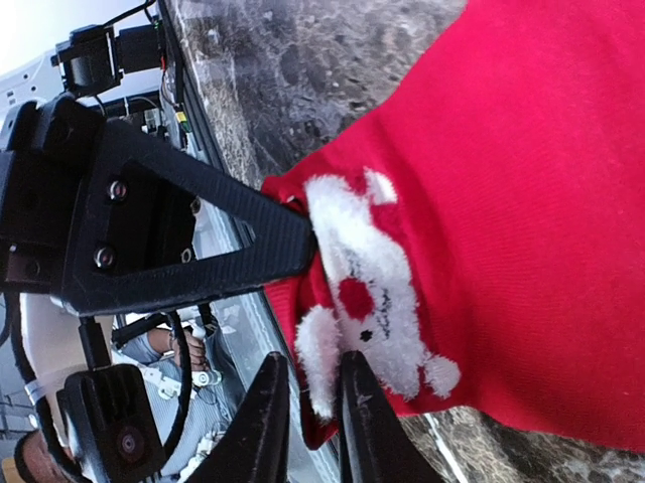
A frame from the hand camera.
farther object (the spot at pixel (246, 340) | the spot at pixel (405, 284))	spot at pixel (246, 340)
farther object (the spot at pixel (530, 383) | the spot at pixel (372, 232))	spot at pixel (372, 232)
the spot at pixel (507, 390) observed depth (mm)	61
distance camera to the spot at pixel (480, 266) (mm)	61
the spot at pixel (492, 359) range from camera (mm)	63
